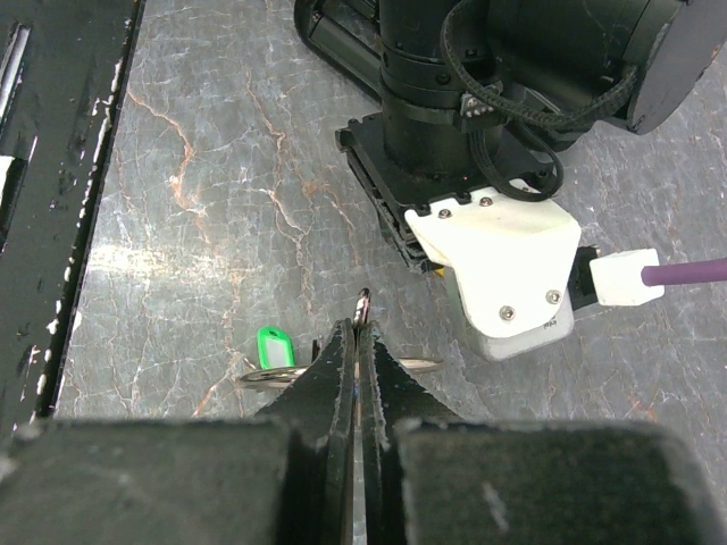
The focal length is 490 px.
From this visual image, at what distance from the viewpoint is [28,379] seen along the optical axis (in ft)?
0.916

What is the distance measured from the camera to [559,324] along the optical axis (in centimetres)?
18.8

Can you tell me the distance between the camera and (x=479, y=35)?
174 mm

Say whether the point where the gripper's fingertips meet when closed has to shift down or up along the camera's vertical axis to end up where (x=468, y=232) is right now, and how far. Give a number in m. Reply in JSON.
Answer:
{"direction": "up", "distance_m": 0.033}

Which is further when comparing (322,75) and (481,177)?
(322,75)

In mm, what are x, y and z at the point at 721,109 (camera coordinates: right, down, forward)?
(353, -160, 480)

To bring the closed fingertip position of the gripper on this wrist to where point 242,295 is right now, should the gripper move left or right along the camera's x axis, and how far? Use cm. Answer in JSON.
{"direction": "left", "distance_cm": 7.7}

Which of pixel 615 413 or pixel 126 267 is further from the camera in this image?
pixel 615 413

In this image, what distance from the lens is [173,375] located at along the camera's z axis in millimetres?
298

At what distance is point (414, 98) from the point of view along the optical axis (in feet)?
0.654

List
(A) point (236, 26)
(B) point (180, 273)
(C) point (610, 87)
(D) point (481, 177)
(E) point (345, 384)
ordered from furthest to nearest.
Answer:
(A) point (236, 26) → (B) point (180, 273) → (D) point (481, 177) → (C) point (610, 87) → (E) point (345, 384)

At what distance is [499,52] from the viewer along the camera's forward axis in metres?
0.167

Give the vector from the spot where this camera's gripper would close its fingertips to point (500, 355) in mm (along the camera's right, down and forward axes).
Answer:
(54, 15, 39)

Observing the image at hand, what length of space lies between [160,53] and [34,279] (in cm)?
18.4

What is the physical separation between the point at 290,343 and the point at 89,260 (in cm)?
13.6

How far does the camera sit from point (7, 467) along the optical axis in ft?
0.106

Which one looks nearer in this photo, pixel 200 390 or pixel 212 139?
pixel 200 390

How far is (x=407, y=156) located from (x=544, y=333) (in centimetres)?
9.7

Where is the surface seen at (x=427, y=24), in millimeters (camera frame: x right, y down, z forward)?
(23, -90, 177)

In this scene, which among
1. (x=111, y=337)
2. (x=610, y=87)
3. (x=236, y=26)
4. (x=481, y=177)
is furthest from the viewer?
(x=236, y=26)

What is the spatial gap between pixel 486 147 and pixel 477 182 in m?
0.016

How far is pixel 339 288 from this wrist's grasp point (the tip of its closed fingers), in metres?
0.189

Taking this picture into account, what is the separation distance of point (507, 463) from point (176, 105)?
1.222ft

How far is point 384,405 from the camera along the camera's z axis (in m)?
0.083

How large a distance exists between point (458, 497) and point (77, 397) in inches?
12.24

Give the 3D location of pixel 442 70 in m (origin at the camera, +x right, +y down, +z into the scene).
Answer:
(0.030, -0.077, 0.187)

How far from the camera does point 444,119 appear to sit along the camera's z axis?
0.659 feet
